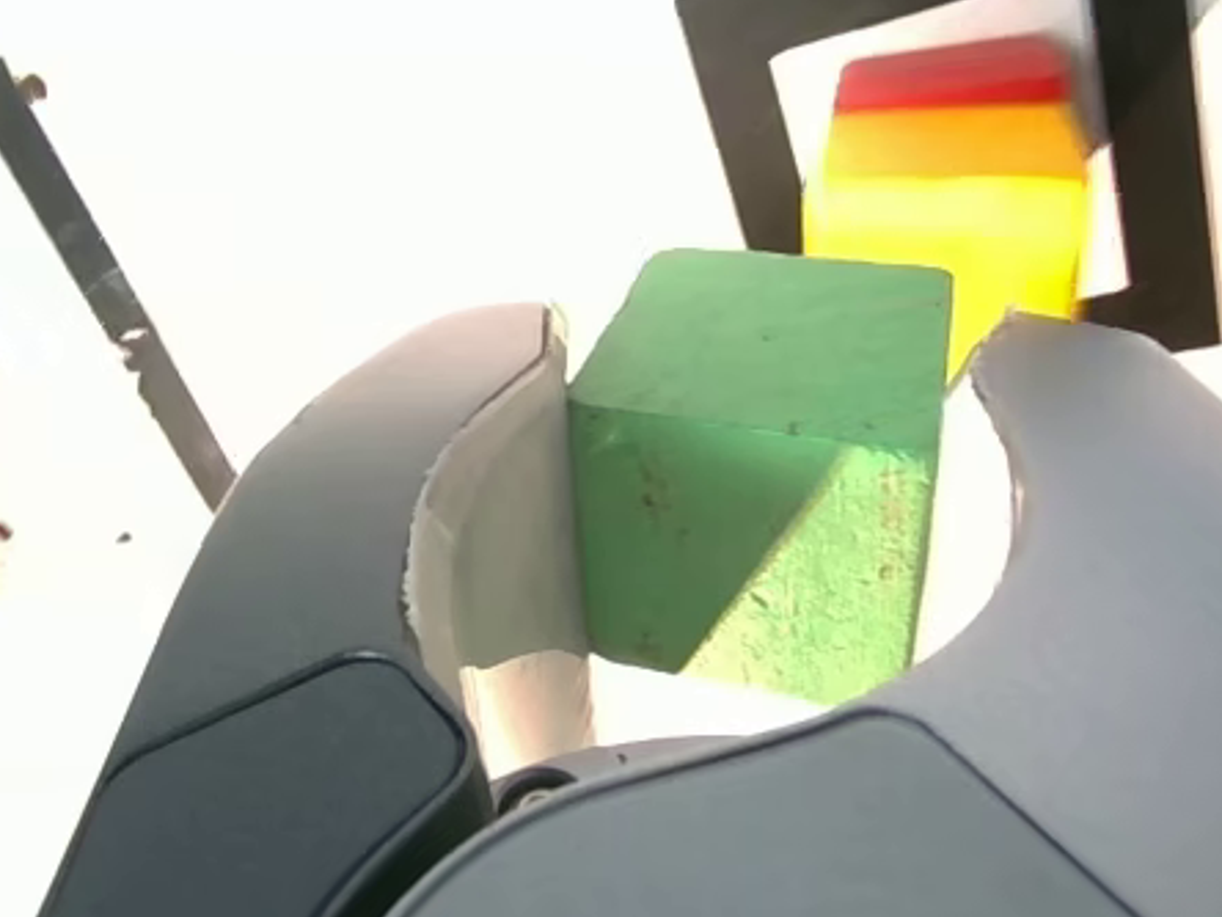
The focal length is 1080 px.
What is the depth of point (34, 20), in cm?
27.2
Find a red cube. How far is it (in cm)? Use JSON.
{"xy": [959, 78], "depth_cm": 19.3}
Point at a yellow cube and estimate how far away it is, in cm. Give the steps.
Location: (959, 213)
Endpoints: (804, 247), (1085, 232)
Size in pixels = √((1085 − 804)² + (247 − 232)²) = 281 px
Real size ≈ 4.2 cm
Depth = focal length × real size ÷ size in pixels = 1080 × 4.2 ÷ 281 = 16.1 cm
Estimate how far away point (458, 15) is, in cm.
24.4
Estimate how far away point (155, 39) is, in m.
0.267
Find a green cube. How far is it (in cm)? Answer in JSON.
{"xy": [766, 452], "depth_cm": 10.4}
